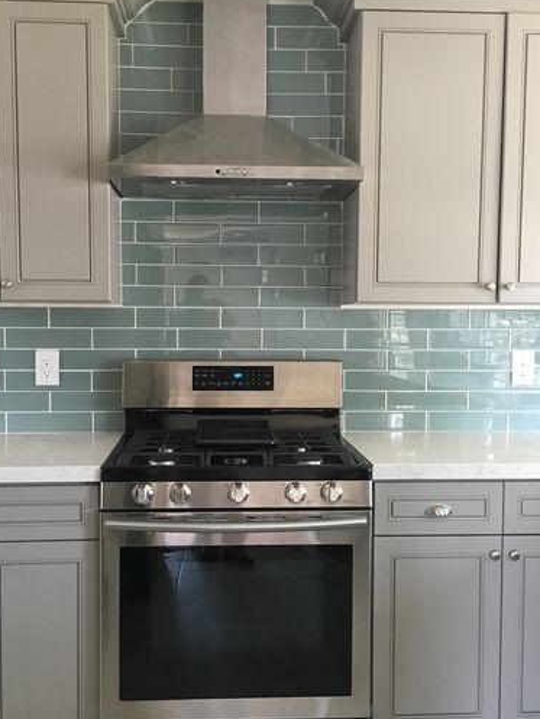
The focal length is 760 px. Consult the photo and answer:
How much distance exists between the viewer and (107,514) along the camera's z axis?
211 centimetres

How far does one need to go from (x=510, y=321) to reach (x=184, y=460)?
135cm

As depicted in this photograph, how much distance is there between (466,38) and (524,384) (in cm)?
121

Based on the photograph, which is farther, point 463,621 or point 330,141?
point 330,141

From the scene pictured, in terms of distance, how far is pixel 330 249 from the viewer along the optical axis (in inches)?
107

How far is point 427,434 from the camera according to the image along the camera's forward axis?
2.71 meters

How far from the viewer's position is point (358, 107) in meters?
2.43

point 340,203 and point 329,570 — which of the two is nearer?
point 329,570

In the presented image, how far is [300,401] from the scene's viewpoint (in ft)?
8.72

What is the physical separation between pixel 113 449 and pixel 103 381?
40 cm

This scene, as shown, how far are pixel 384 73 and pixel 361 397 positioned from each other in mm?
1097

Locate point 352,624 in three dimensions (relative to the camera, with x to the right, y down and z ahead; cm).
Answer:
(24, 76, 216)

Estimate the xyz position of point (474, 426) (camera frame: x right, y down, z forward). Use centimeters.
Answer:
(75, 25, 279)

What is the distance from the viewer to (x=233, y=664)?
2.14 m

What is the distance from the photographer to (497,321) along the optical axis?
110 inches

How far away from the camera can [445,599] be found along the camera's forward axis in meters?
2.21

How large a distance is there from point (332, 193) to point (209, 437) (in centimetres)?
93

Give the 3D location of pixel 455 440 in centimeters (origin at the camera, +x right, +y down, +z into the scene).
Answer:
(63, 28, 259)

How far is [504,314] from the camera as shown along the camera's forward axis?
110 inches

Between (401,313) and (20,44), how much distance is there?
153 cm

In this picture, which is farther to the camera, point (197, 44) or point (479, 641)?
point (197, 44)
